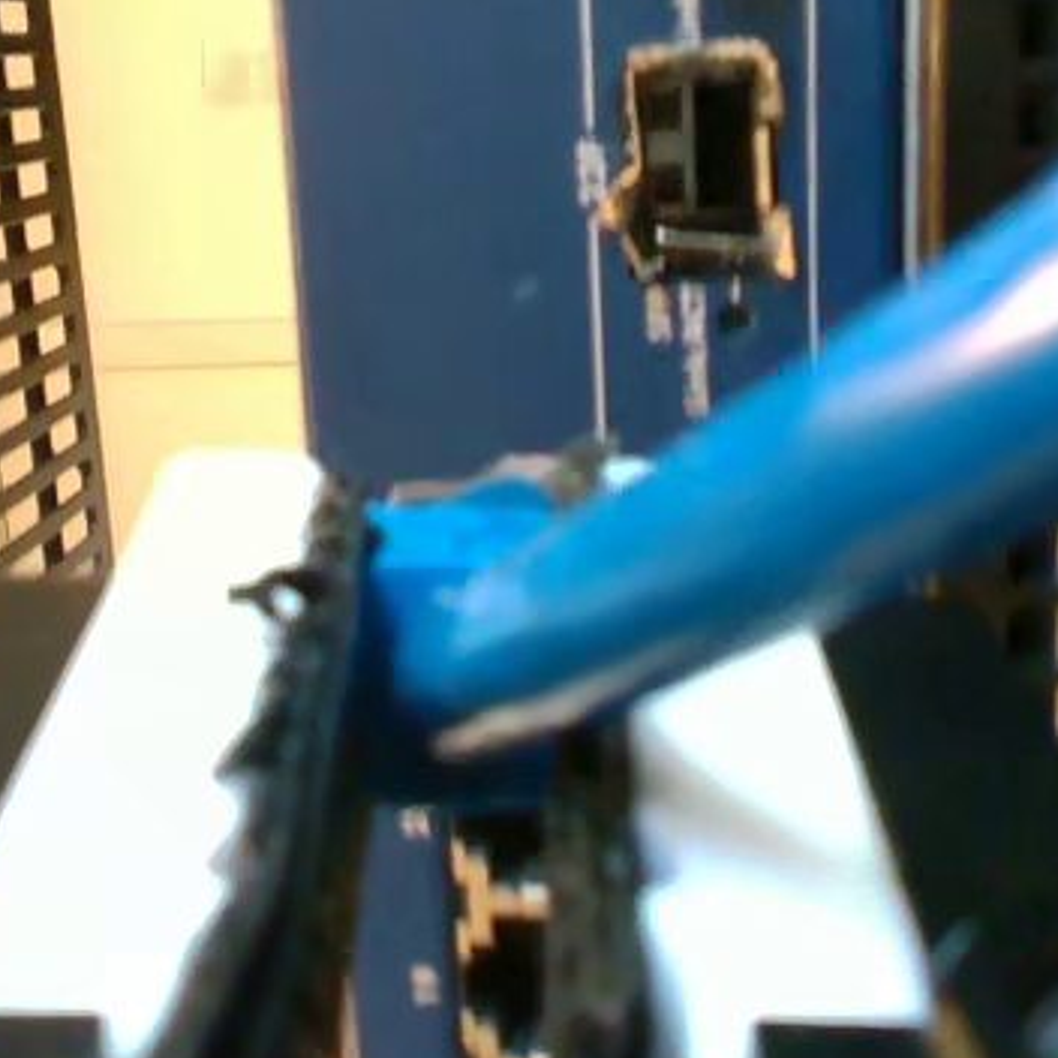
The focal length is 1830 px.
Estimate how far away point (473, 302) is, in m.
0.129
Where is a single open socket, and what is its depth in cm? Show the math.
Location: (701, 160)
Endpoints: (680, 43), (700, 283)
Span in the image = √((700 − 680)² + (283 − 43)²) = 241 px
True span ≈ 1.6 cm
Depth = focal length × true span ÷ span in the image = 1830 × 1.6 ÷ 241 = 12.1 cm
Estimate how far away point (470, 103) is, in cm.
12.6
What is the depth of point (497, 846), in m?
0.140
